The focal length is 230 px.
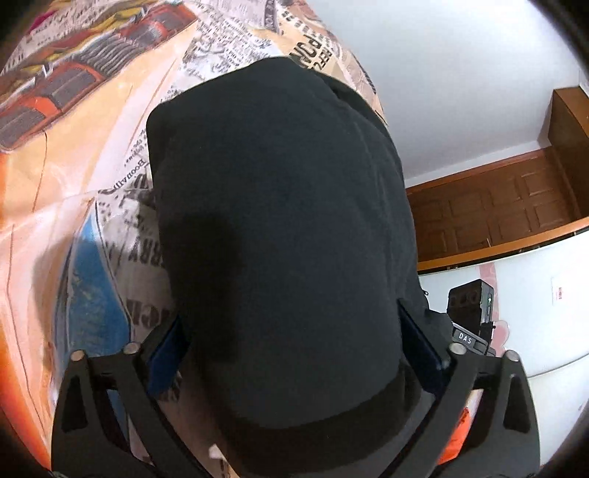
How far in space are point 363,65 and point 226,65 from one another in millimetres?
1216

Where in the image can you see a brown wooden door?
[496, 210]

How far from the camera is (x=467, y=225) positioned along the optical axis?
1.526m

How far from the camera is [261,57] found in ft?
0.771

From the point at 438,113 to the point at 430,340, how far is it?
1.752 meters

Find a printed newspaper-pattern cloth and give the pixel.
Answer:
[73,154]

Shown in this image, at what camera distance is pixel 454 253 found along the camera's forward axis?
5.139ft

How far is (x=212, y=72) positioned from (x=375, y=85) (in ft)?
4.382

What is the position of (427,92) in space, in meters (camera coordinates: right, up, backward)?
(0.866, 0.942, -1.056)

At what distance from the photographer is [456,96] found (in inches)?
39.35

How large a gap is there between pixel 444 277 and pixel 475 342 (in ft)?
3.633

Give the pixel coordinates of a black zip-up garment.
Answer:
(280, 206)

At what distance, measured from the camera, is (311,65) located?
0.311m

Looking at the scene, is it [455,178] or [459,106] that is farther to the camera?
[455,178]

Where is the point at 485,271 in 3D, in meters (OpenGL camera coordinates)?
(1.045, -0.191, -0.901)

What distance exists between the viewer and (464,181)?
5.239 ft

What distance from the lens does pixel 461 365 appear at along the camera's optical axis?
52 mm

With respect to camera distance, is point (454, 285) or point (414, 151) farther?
point (414, 151)

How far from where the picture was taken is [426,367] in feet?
0.213

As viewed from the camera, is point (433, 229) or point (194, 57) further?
point (433, 229)
